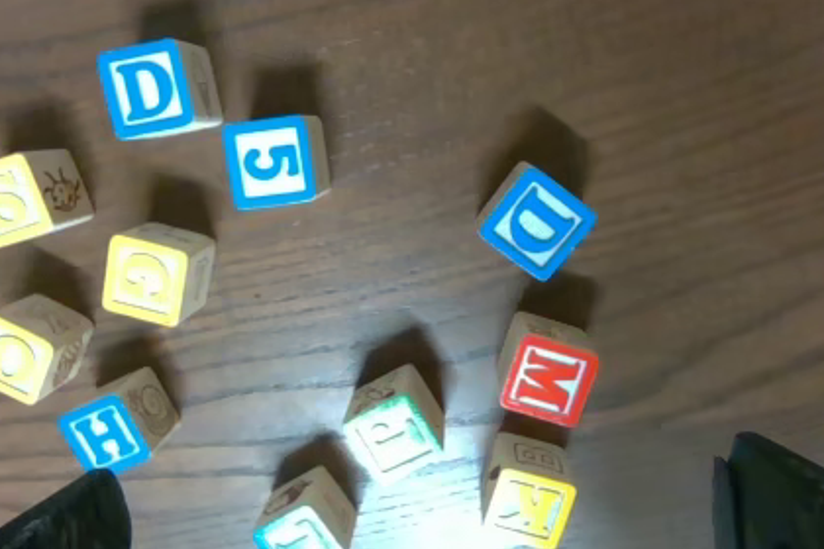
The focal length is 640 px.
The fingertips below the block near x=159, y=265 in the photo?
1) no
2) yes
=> 2)
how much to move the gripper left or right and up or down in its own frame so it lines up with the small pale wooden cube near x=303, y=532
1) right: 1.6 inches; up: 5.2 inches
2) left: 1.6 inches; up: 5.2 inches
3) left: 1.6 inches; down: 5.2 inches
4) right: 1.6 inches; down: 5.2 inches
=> 3)
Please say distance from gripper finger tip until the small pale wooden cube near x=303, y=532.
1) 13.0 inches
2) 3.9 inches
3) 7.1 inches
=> 3)
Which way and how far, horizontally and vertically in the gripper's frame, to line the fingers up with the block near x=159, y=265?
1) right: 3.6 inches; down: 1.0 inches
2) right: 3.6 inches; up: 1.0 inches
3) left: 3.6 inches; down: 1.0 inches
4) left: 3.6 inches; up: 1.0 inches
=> 3)
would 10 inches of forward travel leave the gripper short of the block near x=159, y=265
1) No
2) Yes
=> 1)
